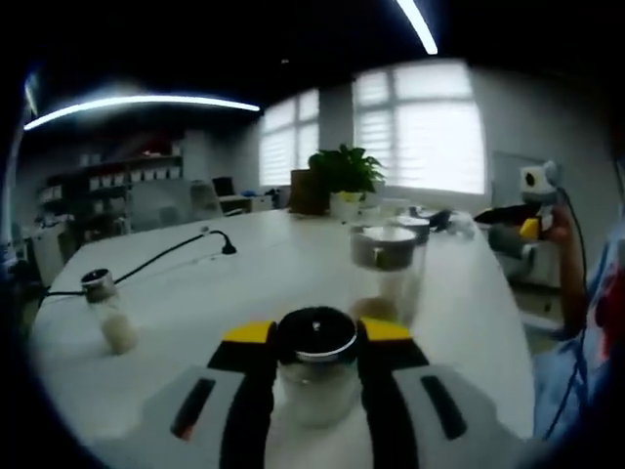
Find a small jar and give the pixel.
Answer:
(109, 313)

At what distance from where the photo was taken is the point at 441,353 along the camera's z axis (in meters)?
0.160

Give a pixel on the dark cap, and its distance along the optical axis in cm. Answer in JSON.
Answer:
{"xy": [314, 332], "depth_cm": 10.0}

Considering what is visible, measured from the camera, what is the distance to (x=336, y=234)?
0.683 m

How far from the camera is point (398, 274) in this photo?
0.148 meters

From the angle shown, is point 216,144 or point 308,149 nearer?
point 308,149

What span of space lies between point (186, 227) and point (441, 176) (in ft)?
8.051

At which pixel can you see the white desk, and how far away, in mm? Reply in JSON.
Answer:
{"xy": [195, 293], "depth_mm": 279}

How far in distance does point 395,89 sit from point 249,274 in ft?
9.411

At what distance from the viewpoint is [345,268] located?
0.406m

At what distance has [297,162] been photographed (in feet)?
11.529

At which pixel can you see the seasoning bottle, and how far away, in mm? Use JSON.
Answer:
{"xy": [315, 376], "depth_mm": 91}

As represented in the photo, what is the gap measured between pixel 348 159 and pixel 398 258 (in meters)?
0.923

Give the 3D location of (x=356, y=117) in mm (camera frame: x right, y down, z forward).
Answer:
(563, -1635, 2567)

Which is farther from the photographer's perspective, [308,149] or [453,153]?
[308,149]

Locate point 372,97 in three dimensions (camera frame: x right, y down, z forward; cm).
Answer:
(76.7, -187.9, 233.1)

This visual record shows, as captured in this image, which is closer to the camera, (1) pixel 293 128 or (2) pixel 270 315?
(2) pixel 270 315

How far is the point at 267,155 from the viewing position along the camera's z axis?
13.288 feet

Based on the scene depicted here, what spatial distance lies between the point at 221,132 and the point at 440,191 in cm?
524.9

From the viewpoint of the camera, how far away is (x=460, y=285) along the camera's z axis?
0.297 meters

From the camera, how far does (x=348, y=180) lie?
3.139 feet
